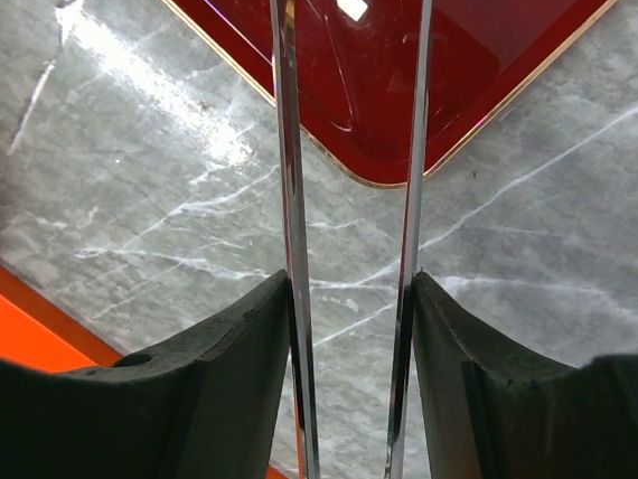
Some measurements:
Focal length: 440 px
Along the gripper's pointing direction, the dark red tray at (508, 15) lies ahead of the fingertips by 4 in.
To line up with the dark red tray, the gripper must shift right.
